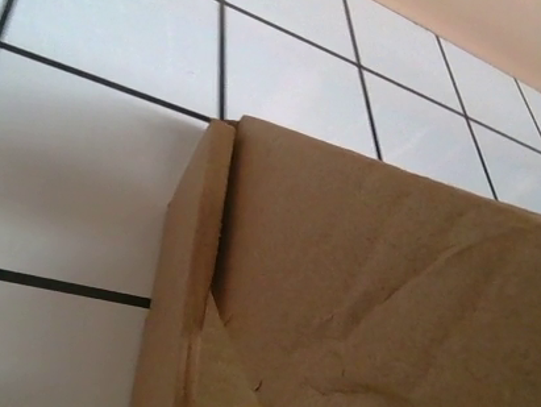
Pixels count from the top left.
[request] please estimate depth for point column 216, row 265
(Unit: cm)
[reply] 15.5
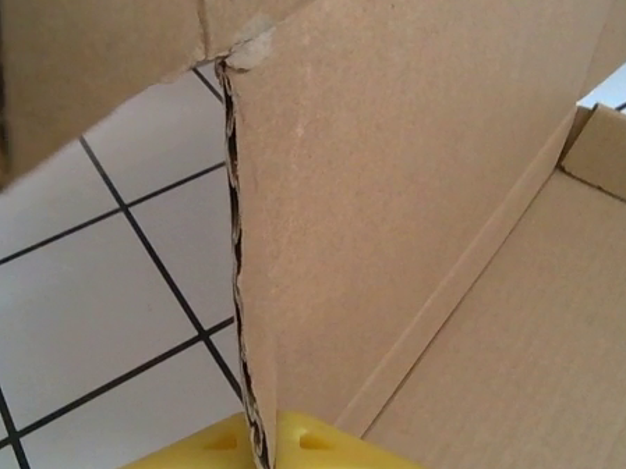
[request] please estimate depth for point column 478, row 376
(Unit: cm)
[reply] 27.1
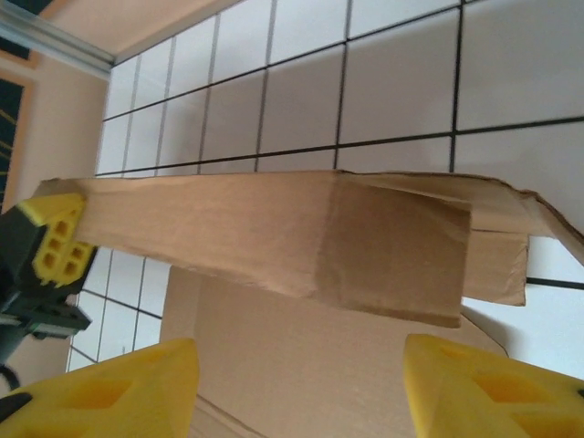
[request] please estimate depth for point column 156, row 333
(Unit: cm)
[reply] 46.3
